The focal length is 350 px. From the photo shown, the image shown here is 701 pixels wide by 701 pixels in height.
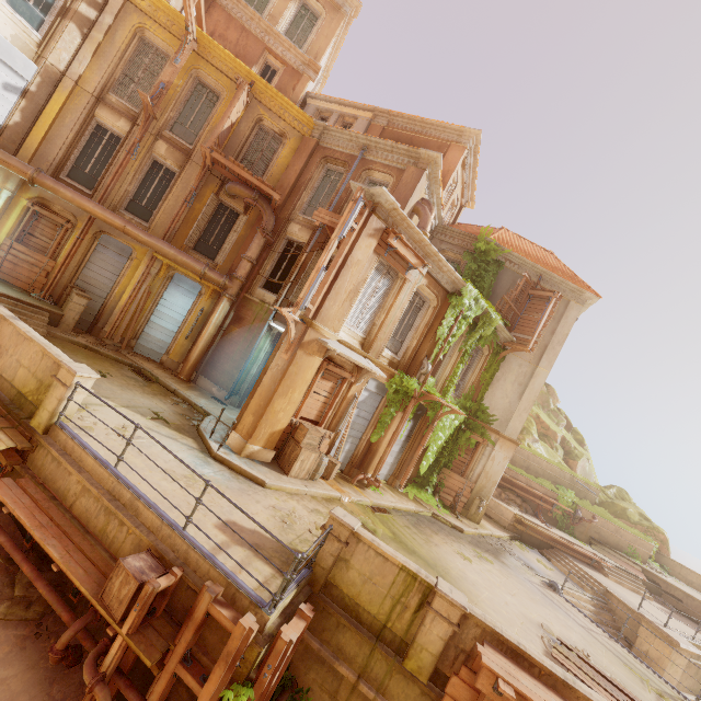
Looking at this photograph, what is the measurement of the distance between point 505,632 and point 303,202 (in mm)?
16163

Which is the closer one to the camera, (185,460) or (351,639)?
(351,639)

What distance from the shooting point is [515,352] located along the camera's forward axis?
18062mm

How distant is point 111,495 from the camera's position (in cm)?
663

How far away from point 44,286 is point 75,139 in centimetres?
588

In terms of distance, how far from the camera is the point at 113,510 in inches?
253

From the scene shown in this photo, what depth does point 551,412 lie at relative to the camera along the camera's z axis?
35.6 m

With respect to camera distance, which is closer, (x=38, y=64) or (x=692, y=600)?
(x=38, y=64)

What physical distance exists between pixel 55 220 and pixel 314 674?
56.5 ft

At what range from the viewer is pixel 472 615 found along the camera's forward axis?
6215 millimetres

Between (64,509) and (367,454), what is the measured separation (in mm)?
9703

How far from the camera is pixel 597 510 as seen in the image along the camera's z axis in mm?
23234

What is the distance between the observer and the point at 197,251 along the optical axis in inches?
627

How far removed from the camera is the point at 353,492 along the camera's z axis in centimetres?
1238

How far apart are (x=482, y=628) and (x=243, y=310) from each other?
13.4 metres

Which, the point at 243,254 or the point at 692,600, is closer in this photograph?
the point at 243,254

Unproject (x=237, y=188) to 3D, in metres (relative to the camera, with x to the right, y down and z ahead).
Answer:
(-4.77, -6.80, 14.75)

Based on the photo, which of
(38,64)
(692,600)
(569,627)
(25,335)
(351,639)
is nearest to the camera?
(351,639)

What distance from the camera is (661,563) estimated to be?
24.8 meters

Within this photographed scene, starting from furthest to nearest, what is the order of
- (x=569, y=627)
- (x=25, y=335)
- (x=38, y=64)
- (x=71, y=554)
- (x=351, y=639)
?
(x=38, y=64), (x=569, y=627), (x=25, y=335), (x=351, y=639), (x=71, y=554)

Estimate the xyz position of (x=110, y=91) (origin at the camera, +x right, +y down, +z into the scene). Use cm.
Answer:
(-956, -1030, 1394)

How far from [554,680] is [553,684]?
5 centimetres

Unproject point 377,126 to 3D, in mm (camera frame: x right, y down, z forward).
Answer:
(1457, -12162, 19031)
